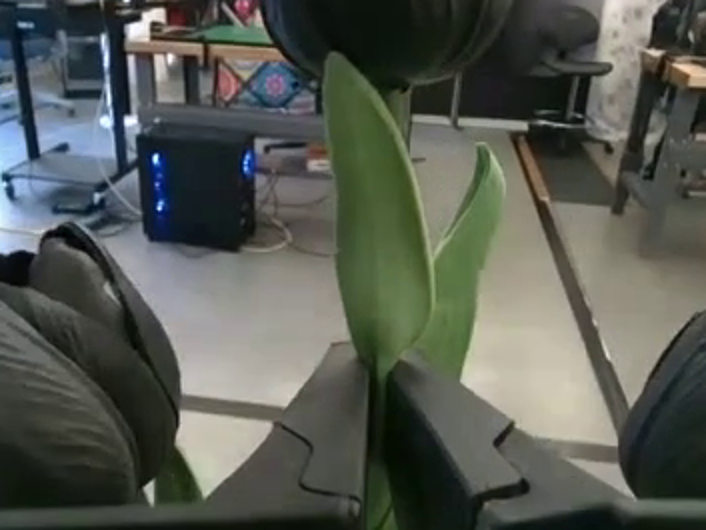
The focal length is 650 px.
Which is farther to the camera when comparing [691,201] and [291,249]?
[691,201]

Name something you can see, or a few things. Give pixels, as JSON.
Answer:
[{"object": "green stem", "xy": [387, 303]}]

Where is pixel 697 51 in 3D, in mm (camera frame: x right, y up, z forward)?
(1599, 998, 3061)

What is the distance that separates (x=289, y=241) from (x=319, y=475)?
116.45 inches

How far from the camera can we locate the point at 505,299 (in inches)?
103.72

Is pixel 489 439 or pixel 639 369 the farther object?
pixel 639 369

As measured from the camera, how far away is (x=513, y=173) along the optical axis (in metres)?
4.169

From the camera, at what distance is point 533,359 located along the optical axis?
225.3 centimetres

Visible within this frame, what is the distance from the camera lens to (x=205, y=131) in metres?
2.777

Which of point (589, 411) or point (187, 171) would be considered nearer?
point (589, 411)

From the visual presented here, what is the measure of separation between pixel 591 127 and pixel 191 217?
3.306 meters

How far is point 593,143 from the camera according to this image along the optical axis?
4867mm

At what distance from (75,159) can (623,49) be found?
156.65 inches

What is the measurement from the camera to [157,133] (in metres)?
2.749

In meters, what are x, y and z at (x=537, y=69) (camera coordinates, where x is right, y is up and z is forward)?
(1.376, 1.473, 4.914)

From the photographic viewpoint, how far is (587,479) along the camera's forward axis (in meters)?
0.065

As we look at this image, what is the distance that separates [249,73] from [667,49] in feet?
6.758

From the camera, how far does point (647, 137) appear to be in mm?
3346
